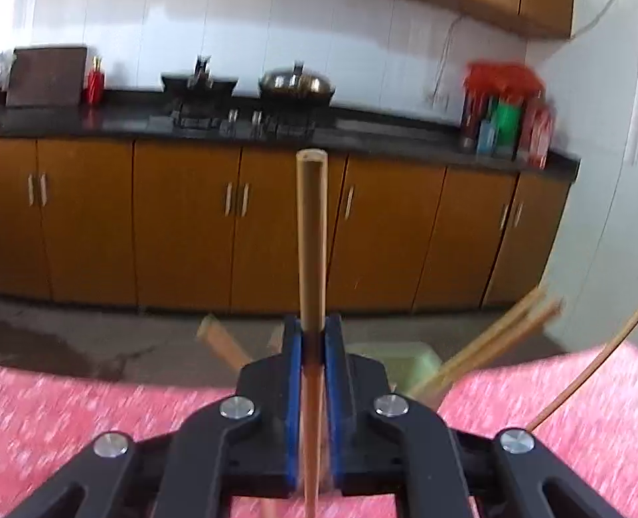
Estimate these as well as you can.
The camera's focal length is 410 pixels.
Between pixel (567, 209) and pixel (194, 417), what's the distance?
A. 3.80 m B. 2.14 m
B

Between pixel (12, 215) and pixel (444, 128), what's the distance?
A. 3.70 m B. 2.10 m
B

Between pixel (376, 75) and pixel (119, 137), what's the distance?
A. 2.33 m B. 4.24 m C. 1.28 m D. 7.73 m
C

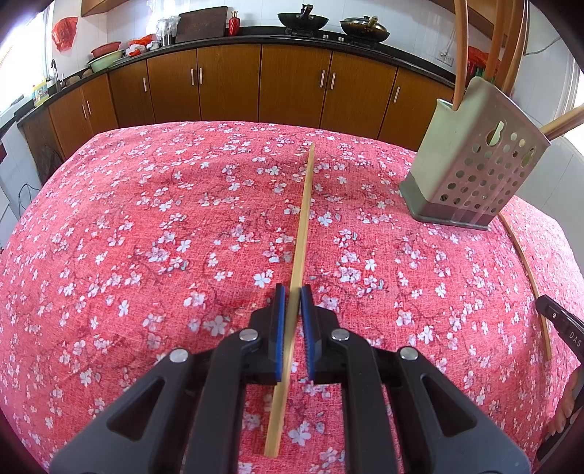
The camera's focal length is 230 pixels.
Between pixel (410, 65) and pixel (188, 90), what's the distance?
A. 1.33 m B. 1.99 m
A

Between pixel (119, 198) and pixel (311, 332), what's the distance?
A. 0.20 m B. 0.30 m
A

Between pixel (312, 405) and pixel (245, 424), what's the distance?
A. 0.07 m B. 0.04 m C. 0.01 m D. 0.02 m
B

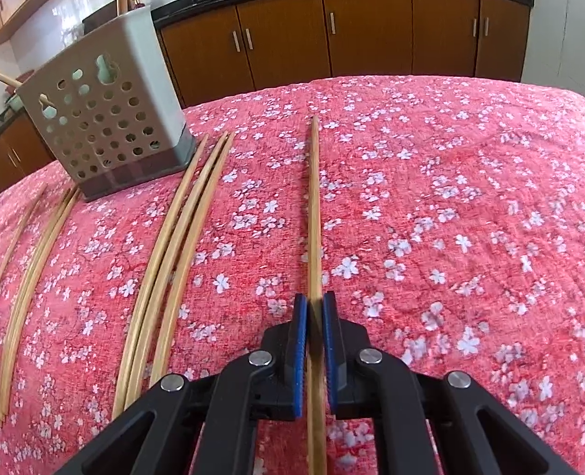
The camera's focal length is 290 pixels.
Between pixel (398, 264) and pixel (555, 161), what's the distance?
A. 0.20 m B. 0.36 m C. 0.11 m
A

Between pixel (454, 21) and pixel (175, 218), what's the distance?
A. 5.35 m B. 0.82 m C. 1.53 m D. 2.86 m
C

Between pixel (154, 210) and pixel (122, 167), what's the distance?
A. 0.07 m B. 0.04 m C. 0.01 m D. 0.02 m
A

